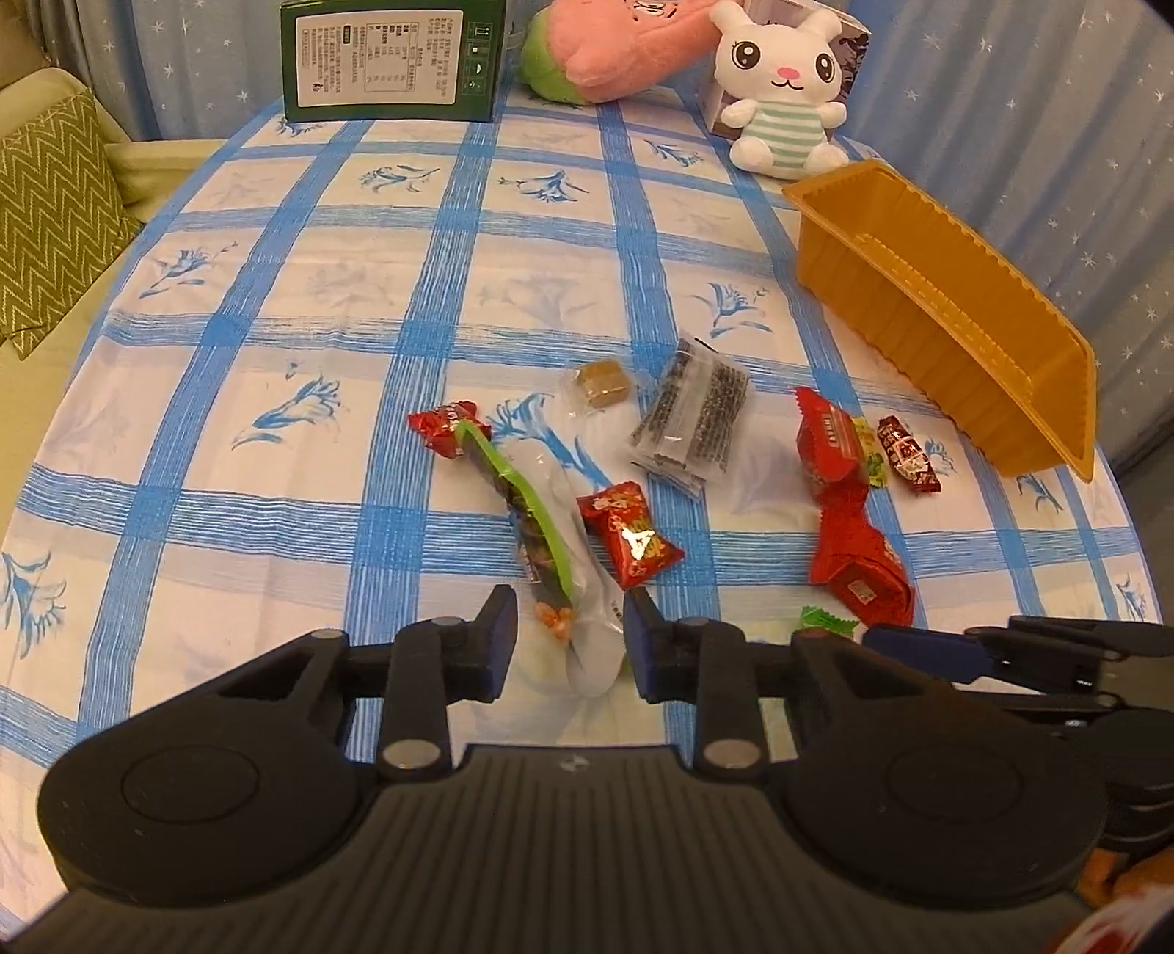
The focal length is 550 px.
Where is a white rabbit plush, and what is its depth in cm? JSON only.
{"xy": [785, 88], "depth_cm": 37.6}
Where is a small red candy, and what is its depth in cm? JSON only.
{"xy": [630, 543], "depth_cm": 20.4}
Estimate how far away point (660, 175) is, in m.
0.406
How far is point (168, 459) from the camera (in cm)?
20.3
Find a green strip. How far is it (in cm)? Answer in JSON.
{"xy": [535, 529], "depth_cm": 19.5}
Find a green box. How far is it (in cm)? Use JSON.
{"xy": [392, 58], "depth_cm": 35.6}
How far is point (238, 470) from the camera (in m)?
0.209
